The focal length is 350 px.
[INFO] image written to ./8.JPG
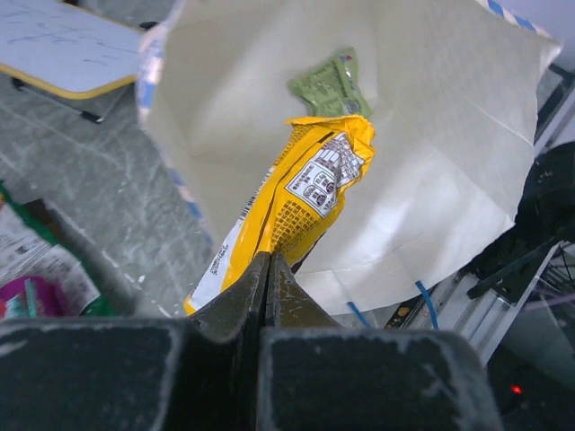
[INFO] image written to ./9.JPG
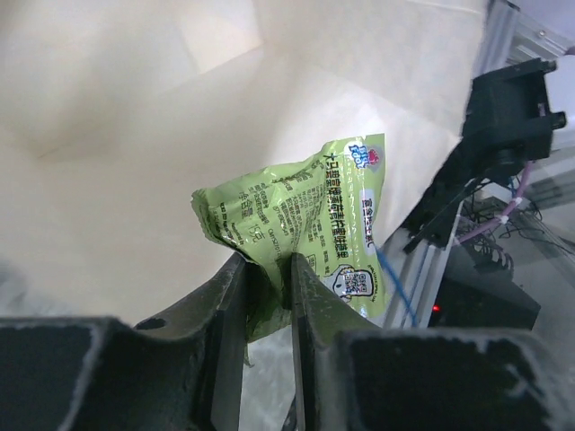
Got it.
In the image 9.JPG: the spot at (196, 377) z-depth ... 66 millimeters
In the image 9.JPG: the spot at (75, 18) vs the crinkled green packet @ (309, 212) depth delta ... 157 millimeters
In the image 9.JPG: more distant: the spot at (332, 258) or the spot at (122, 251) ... the spot at (122, 251)
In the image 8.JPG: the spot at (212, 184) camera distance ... 457 millimeters
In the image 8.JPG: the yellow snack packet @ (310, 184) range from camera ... 150 millimeters
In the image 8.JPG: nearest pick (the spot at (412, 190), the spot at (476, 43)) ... the spot at (476, 43)
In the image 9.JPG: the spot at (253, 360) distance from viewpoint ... 338 millimeters
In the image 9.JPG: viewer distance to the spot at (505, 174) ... 315 millimeters
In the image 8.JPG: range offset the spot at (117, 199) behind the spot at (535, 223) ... 89 millimeters
